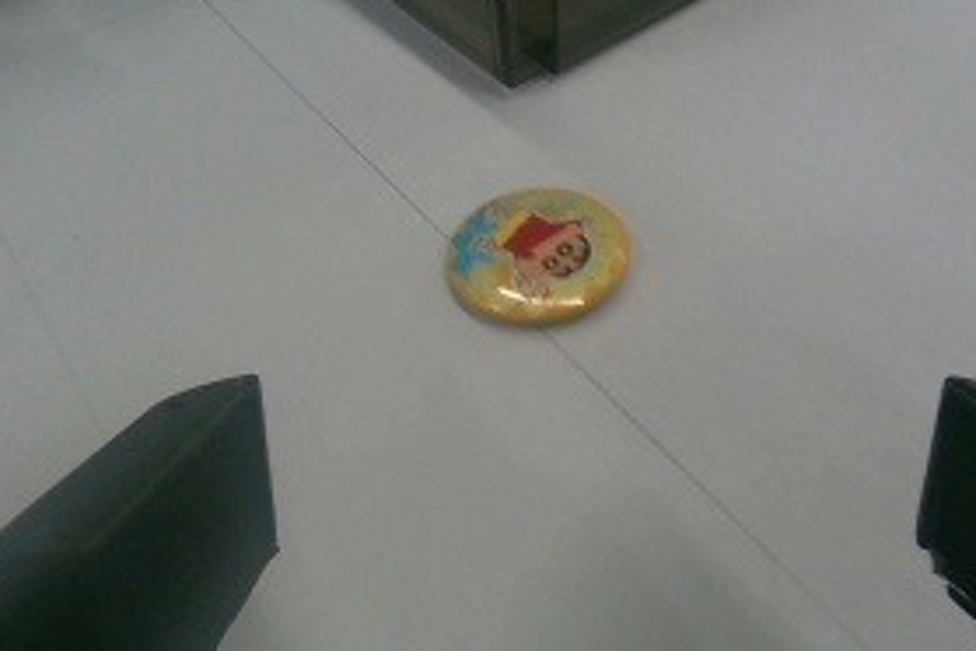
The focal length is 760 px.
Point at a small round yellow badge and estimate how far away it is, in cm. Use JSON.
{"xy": [540, 243], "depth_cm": 18.1}
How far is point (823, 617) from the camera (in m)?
0.14
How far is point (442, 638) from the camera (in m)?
0.14
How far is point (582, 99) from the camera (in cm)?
22.2
